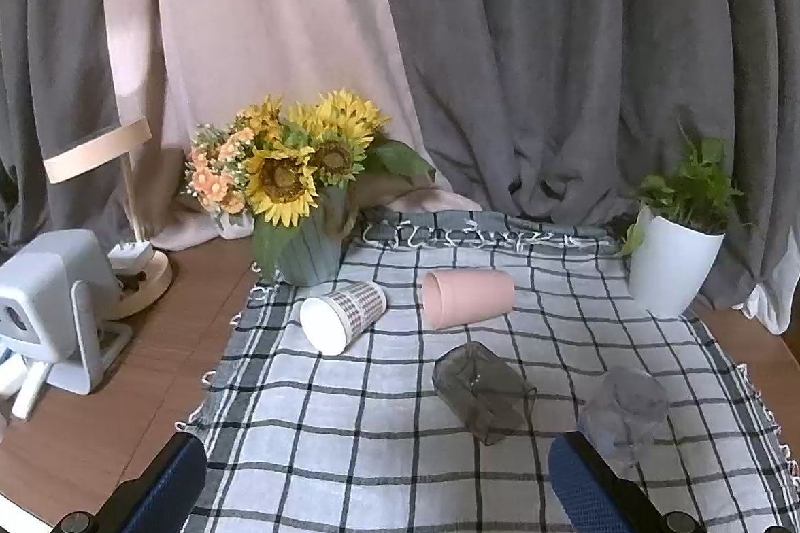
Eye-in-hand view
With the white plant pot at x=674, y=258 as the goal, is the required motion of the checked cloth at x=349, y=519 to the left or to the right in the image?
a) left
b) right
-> b
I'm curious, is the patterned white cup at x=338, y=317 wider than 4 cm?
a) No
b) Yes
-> b
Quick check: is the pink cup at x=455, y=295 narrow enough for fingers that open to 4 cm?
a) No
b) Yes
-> a
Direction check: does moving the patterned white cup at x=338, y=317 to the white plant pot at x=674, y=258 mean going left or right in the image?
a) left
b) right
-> b
